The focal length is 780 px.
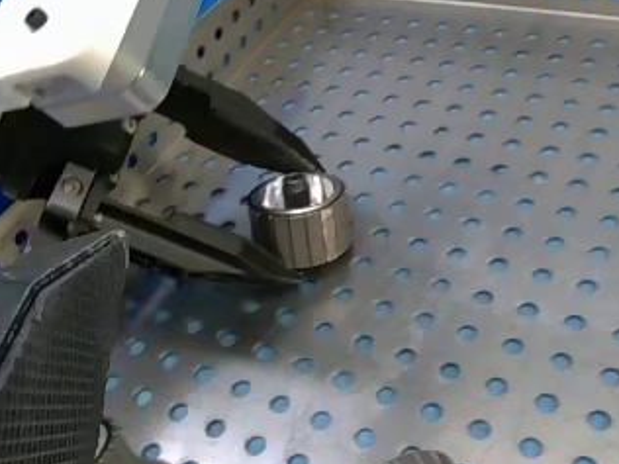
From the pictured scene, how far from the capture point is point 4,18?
18.2cm

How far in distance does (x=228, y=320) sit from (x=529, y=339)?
0.100m

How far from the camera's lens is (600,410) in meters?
0.222

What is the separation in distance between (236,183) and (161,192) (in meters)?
0.032

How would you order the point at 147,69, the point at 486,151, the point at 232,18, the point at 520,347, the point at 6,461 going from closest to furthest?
1. the point at 6,461
2. the point at 147,69
3. the point at 520,347
4. the point at 486,151
5. the point at 232,18

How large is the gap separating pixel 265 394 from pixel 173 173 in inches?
4.69

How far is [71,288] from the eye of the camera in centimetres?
8.1

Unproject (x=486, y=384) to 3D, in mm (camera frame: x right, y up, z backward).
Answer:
(52, -45, -234)

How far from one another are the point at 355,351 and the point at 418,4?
0.208 metres

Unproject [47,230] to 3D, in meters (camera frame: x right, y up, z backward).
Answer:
(-0.080, 0.000, -0.235)

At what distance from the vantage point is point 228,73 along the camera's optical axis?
36.8cm

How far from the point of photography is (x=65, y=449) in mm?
78

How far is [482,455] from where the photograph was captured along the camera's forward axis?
22.0 cm

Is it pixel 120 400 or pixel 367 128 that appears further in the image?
pixel 367 128

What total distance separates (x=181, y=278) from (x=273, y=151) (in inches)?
2.28

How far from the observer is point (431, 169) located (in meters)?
0.297

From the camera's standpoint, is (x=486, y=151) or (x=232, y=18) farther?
(x=232, y=18)

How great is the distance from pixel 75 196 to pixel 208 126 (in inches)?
2.39

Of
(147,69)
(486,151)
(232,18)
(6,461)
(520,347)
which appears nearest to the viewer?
(6,461)

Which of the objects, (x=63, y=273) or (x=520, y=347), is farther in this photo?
(x=520, y=347)

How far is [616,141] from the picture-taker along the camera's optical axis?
11.31 inches

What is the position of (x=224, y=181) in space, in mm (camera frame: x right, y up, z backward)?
(-35, 21, -317)

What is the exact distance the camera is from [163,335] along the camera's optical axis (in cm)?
26.9
